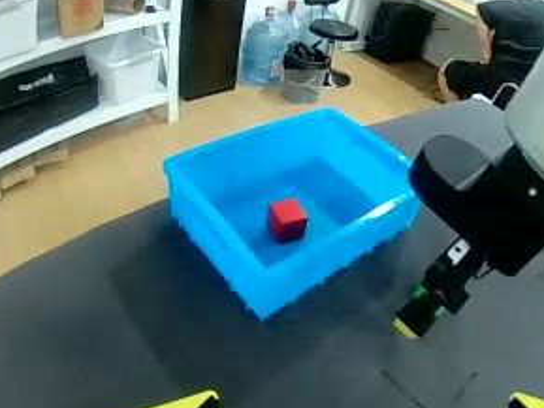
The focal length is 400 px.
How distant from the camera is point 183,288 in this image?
0.350 meters

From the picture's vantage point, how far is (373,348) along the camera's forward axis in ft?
1.032

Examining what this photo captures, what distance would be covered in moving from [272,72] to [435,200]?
2090mm

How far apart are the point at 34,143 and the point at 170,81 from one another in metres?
0.677

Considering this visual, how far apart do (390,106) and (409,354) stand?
215.8 cm

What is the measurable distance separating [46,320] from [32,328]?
15 mm

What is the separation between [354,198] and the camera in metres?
0.457

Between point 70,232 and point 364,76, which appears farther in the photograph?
point 364,76

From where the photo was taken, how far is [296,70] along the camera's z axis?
2.039m

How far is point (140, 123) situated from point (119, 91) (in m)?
0.241

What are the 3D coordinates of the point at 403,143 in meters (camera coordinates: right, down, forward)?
(0.197, -0.095, 0.578)

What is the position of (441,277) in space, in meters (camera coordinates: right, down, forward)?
(0.115, 0.050, 0.250)

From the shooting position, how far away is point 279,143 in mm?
450

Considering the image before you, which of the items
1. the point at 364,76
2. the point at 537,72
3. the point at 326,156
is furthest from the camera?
the point at 364,76

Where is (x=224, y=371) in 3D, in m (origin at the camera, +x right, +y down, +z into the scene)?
(-0.042, 0.130, 0.293)

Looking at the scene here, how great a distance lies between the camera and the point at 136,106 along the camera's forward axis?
172.0cm

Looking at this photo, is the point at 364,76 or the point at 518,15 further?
the point at 364,76

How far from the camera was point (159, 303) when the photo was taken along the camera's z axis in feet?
1.104

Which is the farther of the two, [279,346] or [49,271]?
[49,271]

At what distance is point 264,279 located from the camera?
0.281m

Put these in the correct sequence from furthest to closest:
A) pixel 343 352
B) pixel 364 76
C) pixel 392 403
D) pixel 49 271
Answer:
pixel 364 76, pixel 49 271, pixel 343 352, pixel 392 403

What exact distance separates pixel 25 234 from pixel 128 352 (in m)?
1.287

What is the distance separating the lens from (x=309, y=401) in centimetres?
27.7
